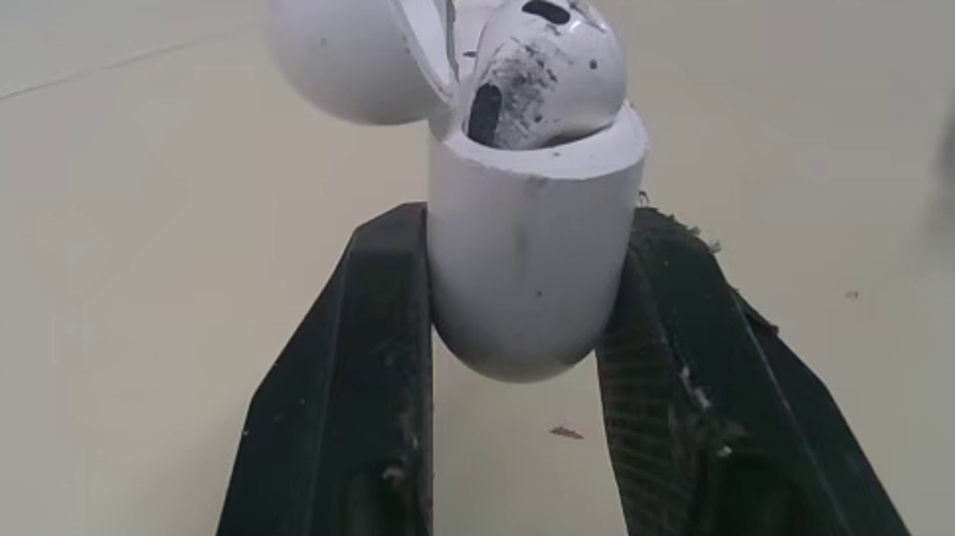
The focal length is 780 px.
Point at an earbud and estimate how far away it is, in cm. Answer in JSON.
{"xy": [550, 74], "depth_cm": 6.7}
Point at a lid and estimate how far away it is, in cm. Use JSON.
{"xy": [360, 10], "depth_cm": 6.3}
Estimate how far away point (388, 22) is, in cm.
6.3
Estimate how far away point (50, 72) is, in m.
0.294
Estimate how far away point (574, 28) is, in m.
0.068
